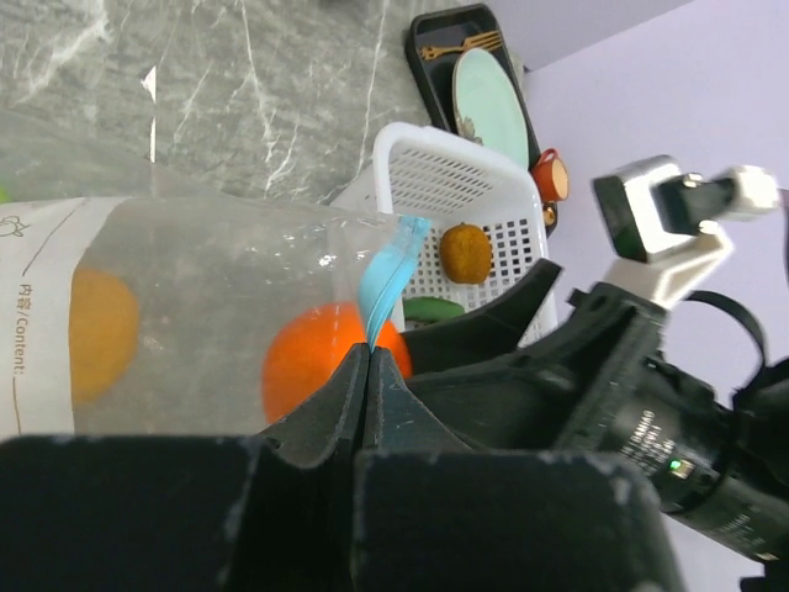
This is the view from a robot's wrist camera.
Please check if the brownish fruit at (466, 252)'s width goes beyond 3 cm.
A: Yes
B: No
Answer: A
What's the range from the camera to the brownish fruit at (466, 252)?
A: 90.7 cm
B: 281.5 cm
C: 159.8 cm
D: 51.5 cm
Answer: D
